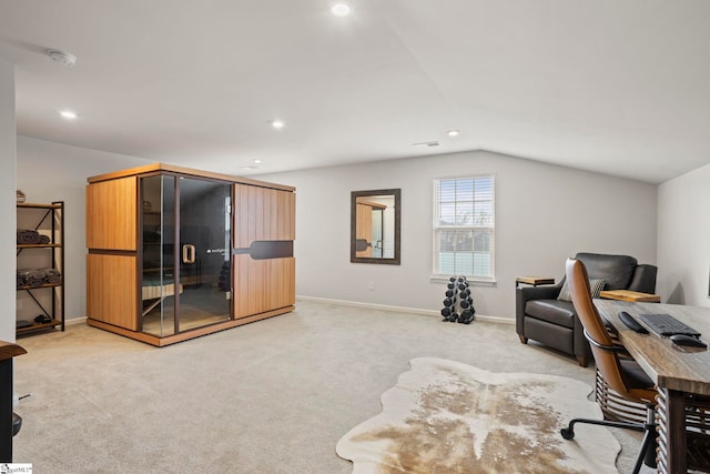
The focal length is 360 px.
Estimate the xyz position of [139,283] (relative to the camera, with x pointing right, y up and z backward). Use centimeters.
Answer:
(-248, -53, -414)

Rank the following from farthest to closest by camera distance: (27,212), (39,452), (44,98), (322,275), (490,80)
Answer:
(322,275) → (27,212) → (44,98) → (490,80) → (39,452)

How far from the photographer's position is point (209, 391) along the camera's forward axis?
2820 mm

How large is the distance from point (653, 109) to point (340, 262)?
488 centimetres

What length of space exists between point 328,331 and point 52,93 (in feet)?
12.2

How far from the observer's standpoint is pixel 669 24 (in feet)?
4.82

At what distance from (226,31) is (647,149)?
138 inches

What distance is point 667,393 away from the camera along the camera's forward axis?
1308 mm

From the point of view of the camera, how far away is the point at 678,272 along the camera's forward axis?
3.67m

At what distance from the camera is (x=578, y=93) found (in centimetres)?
242

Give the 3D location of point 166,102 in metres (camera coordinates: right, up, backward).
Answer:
(-1.79, 1.28, -3.44)

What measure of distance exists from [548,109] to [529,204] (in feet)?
7.69

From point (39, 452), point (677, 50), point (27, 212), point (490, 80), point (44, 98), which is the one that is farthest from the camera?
point (27, 212)

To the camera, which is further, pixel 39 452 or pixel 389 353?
pixel 389 353

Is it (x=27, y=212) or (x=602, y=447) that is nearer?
(x=602, y=447)

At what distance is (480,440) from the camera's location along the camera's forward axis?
7.00ft

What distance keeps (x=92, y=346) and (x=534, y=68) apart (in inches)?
191

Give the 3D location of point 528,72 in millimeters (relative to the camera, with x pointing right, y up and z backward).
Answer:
(1124, 1063, -2338)

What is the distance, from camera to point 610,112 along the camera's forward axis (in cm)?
257

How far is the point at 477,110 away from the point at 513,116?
0.32 metres

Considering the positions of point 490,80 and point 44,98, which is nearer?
point 490,80

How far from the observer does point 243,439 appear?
85.1 inches

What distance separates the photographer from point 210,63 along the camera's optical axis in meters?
2.65
